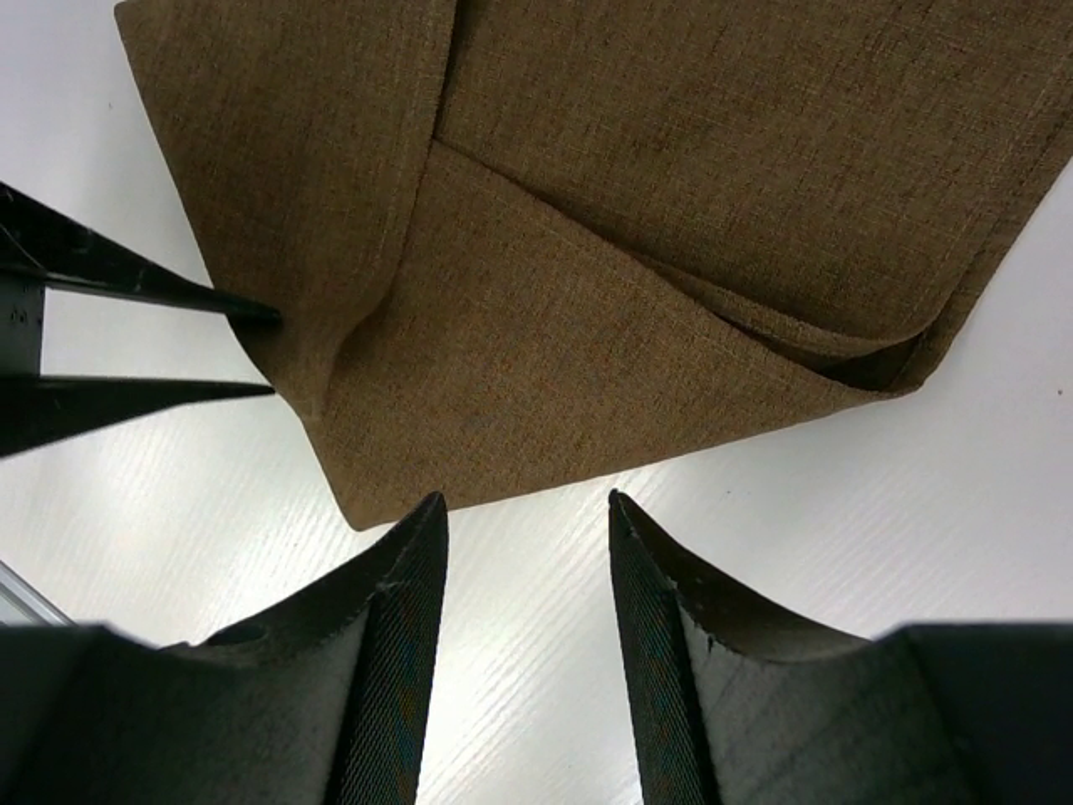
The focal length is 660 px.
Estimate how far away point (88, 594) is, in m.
0.39
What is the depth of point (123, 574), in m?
0.38
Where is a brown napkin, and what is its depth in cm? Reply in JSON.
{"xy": [564, 242], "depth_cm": 24.1}
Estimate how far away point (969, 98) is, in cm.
19.7
